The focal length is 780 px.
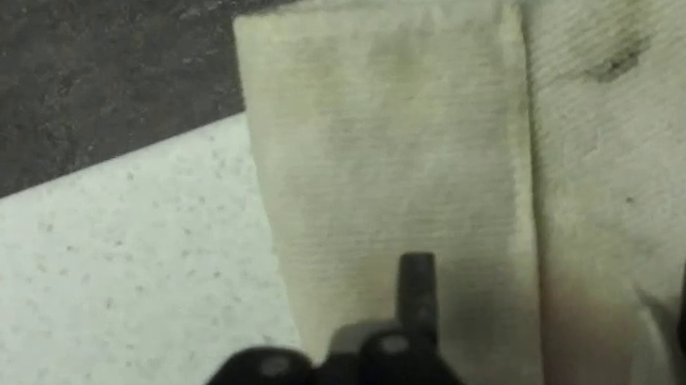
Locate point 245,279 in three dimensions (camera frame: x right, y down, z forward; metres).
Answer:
(-0.025, 0.022, 0.203)

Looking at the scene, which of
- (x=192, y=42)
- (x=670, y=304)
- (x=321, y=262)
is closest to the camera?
(x=670, y=304)

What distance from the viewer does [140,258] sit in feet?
0.70

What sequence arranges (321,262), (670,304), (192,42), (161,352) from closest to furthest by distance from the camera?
(670,304) < (321,262) < (161,352) < (192,42)

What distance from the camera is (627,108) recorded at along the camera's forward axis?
6.78 inches

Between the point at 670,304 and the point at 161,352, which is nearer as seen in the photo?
the point at 670,304

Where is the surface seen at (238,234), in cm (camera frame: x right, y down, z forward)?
(-2.6, 1.1, 20.3)

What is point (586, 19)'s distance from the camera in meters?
0.17

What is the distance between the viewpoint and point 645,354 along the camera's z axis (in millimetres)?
171

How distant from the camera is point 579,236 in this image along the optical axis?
0.18 metres

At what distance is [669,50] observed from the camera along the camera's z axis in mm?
169

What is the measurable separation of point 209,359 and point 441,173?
0.259ft

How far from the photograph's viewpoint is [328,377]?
12.4 cm

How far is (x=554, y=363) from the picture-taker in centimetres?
17.9

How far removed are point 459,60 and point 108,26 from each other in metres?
1.15

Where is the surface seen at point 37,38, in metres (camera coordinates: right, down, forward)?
(-0.475, -0.241, 1.275)

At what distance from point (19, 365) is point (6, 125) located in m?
1.17

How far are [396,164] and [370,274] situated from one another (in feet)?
0.09

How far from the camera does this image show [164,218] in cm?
21.0

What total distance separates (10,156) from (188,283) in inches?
47.34

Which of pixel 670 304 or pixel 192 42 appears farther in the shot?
pixel 192 42

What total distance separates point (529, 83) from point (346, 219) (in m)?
0.05
